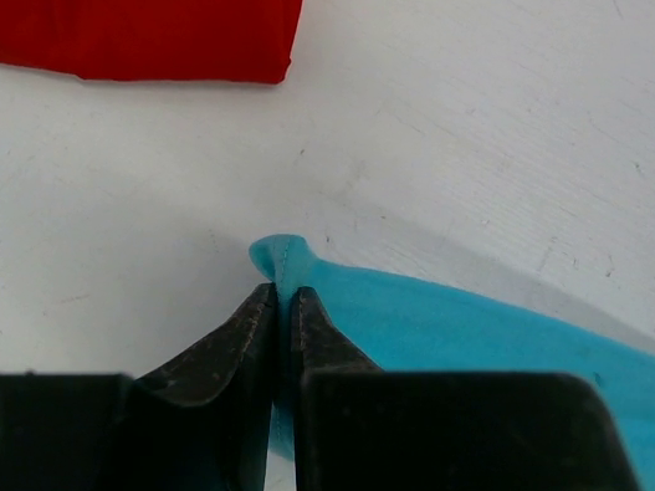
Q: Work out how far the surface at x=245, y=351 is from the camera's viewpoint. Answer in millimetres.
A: 92mm.
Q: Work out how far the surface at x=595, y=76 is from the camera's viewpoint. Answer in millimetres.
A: 270mm.
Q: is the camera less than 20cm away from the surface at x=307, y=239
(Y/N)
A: N.
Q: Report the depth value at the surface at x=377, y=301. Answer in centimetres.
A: 24.5cm.
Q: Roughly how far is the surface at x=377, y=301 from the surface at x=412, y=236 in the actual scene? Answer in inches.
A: 1.5in.
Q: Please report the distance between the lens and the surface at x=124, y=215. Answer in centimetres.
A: 25.4cm.
